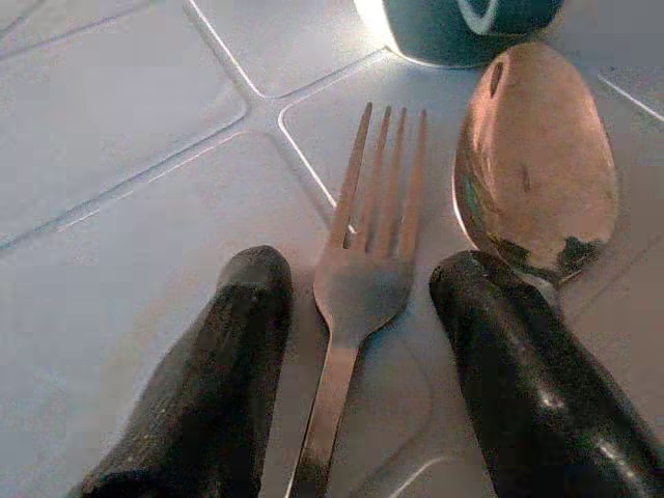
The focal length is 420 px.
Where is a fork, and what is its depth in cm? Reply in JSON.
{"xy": [358, 259], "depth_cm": 10.3}
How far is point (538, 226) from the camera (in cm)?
9.9
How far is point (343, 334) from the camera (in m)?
0.092
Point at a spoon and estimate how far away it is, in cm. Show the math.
Pixel: (535, 157)
Edges: (477, 246), (592, 98)
Span in the image = √((592 - 477)² + (246 - 98)²) = 187 px
Physical span ≈ 4.9 cm
Depth = focal length × physical span / span in the image = 420 × 4.9 / 187 = 11.0 cm
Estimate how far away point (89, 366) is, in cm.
9.6
